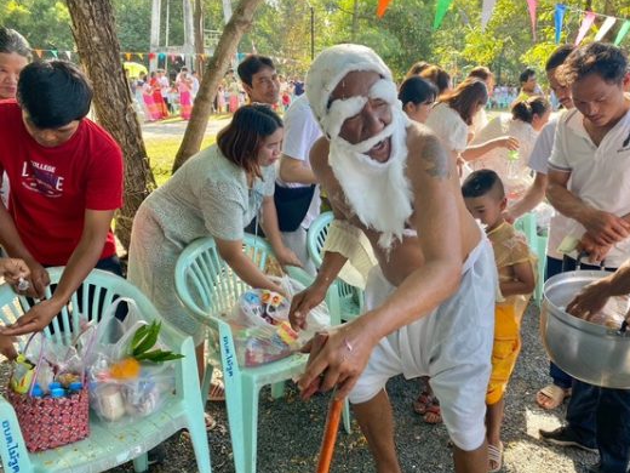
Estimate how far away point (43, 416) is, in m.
1.737
